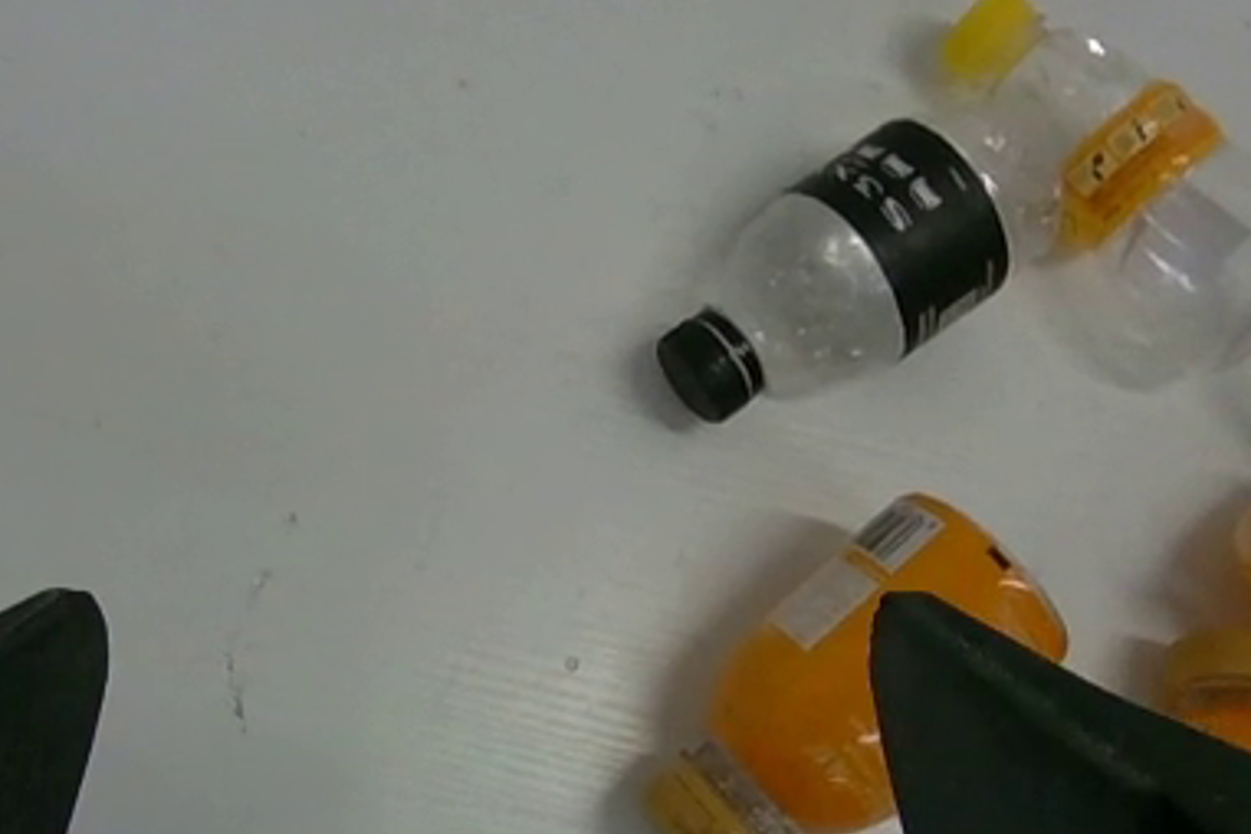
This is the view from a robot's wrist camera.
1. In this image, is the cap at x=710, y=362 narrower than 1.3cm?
No.
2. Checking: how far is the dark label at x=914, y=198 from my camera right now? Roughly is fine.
Somewhere near 37cm.
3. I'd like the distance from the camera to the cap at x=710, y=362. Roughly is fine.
37cm from the camera.
